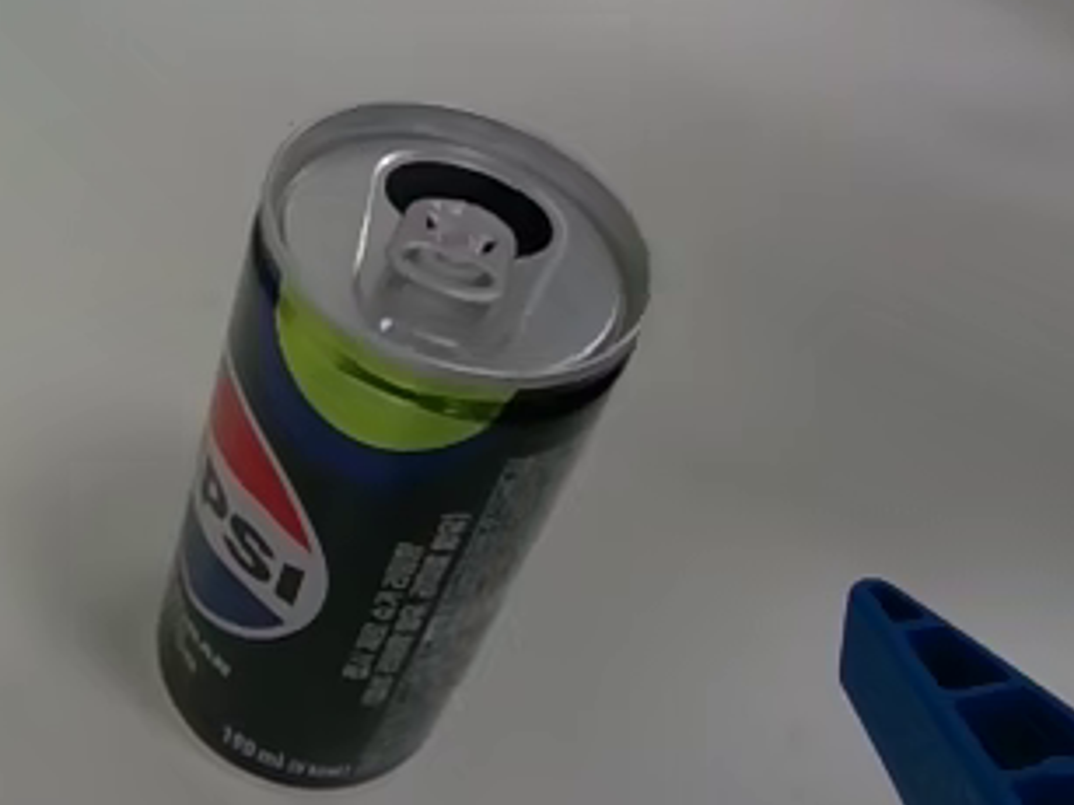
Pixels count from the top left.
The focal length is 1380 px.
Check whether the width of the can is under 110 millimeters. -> Yes
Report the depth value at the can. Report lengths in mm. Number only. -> 168
